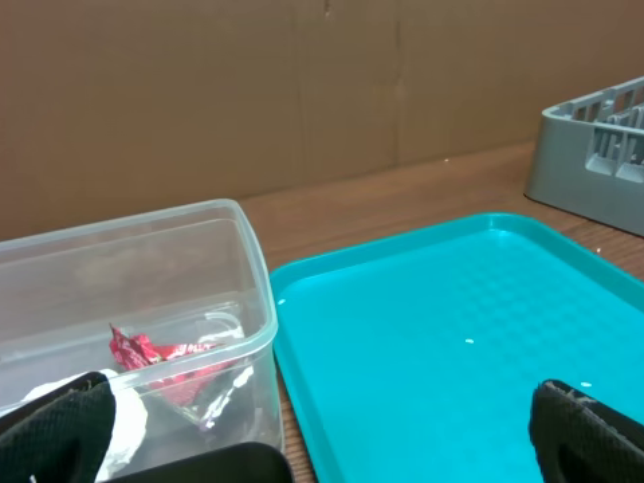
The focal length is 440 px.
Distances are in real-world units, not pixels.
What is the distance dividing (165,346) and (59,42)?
35.9 centimetres

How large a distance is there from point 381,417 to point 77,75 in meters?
0.481

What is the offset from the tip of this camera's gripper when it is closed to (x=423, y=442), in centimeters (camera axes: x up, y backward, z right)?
(-9.0, -17.3, 6.4)

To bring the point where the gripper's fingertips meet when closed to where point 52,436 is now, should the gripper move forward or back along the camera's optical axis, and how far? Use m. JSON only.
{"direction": "back", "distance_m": 0.021}

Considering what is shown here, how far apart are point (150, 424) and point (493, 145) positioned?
0.644 meters

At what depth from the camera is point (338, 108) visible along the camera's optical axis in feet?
1.961

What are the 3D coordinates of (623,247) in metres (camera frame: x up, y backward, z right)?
(-0.006, -0.436, 0.305)

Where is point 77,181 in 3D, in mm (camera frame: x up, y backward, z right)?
(74, -539, -304)

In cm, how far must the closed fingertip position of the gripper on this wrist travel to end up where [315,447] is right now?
19.4

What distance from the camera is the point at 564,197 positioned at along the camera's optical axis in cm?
50.9

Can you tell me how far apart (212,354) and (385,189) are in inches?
17.32

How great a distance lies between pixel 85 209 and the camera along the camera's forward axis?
559mm

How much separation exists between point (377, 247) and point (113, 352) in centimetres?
25.8

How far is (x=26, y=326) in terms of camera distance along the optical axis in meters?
0.356

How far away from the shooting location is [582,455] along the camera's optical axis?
78mm

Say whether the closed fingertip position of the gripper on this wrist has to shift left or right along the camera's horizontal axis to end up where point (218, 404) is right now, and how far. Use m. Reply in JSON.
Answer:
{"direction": "left", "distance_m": 0.063}

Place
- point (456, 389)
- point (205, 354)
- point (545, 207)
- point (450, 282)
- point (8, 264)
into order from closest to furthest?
point (205, 354), point (456, 389), point (8, 264), point (450, 282), point (545, 207)

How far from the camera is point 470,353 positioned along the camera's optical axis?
0.328 metres

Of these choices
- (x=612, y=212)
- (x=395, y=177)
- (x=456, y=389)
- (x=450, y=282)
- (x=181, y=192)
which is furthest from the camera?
(x=395, y=177)

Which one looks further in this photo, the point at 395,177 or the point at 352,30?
the point at 395,177

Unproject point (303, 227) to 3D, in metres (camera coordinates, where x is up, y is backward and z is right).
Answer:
(0.017, -0.530, -0.022)

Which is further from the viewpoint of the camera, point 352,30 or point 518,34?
point 518,34

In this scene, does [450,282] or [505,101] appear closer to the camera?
[450,282]

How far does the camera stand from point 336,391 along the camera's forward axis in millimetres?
310

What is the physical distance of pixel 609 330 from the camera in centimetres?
33.4

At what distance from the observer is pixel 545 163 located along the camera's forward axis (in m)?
0.520

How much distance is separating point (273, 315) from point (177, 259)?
172 mm
